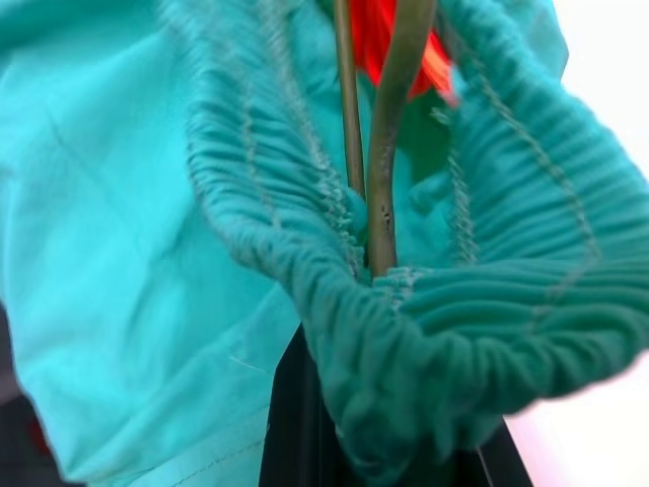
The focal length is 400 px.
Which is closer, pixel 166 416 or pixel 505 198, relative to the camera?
pixel 505 198

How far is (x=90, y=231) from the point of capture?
0.12 metres

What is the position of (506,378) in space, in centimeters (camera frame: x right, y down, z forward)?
(2.8, 2.1, 6.1)

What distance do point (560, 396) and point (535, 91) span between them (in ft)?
0.18

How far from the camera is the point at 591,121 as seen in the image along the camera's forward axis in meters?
0.07

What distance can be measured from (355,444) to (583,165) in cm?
6.2

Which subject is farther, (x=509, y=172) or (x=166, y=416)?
(x=166, y=416)

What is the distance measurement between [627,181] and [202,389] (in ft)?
0.35

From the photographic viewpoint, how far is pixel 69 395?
11.7 centimetres

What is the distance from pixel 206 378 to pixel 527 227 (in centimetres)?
8.8

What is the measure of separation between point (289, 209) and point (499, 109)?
0.05 m

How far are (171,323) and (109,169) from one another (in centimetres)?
5.1

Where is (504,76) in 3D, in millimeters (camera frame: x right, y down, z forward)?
(36, -32, 78)

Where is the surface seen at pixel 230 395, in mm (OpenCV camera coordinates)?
(-24, 41, 108)

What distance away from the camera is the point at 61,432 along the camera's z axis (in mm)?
116

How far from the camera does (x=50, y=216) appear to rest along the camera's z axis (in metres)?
0.12

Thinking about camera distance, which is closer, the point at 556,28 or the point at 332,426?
the point at 332,426

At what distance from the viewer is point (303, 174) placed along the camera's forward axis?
0.08 meters

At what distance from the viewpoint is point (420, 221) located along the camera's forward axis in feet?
0.33

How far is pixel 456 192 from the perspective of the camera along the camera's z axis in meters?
0.09

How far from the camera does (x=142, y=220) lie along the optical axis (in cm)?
12.1
